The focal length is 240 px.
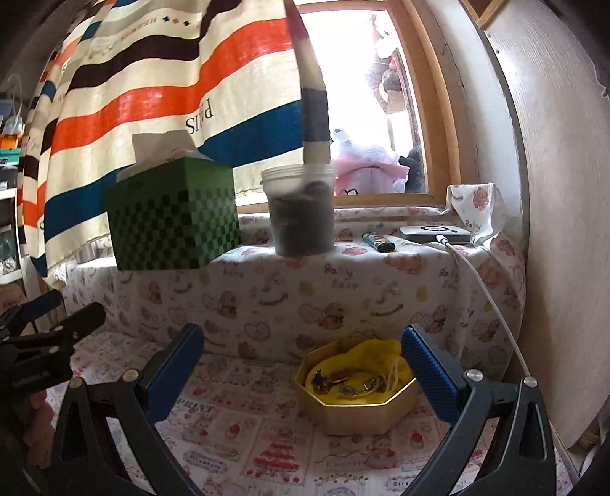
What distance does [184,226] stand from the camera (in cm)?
24.1

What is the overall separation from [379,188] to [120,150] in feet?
1.56

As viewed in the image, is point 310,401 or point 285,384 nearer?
point 310,401

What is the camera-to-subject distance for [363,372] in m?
0.23

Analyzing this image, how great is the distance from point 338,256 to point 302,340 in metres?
0.12

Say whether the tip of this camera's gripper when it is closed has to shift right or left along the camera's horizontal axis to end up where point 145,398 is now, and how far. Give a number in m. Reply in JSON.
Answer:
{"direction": "left", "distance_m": 0.052}

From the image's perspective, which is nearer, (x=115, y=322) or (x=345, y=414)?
(x=345, y=414)

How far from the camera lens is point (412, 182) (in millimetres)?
402

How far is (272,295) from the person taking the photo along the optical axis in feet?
0.89

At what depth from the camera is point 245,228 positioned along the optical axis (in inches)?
14.57

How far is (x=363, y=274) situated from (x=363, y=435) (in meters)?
0.16

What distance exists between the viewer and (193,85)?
0.32 meters

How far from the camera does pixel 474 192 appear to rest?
0.835ft

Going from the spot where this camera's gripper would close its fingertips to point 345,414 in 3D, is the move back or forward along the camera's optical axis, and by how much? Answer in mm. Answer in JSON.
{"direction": "forward", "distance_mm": 27}

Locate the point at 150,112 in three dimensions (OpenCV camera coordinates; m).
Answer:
(-0.273, -0.258, 0.288)

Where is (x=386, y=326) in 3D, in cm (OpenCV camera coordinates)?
(9.6, 8.0, 25.2)

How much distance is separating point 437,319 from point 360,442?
0.548 ft

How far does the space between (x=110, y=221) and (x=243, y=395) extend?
0.31 meters

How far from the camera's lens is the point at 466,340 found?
0.785 ft

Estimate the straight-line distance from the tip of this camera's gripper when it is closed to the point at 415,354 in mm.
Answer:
64

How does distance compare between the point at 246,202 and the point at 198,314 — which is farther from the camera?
the point at 246,202

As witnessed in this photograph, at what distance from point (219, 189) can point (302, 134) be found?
0.14m

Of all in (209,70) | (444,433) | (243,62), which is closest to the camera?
(444,433)

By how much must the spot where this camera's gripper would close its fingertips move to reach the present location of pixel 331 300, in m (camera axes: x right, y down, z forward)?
(0.030, 0.011, 0.127)

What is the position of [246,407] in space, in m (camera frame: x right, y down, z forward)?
(-0.061, 0.162, 0.209)

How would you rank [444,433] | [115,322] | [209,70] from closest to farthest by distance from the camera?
1. [444,433]
2. [209,70]
3. [115,322]

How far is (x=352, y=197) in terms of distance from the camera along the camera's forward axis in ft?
1.28
